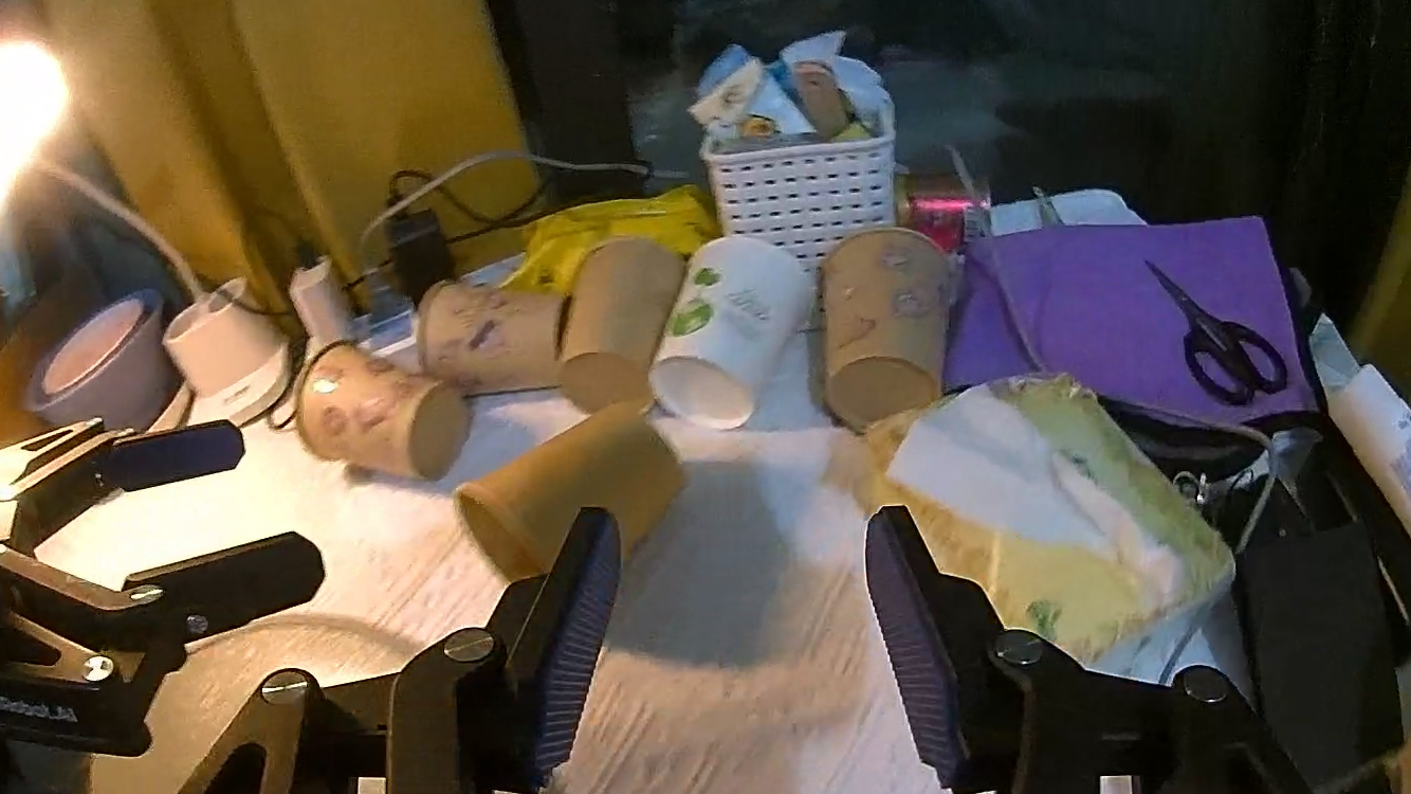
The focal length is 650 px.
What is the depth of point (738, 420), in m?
0.323
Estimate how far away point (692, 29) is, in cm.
44.5
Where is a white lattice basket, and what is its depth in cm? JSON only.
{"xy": [800, 200], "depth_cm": 34.0}
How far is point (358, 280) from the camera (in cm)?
41.1
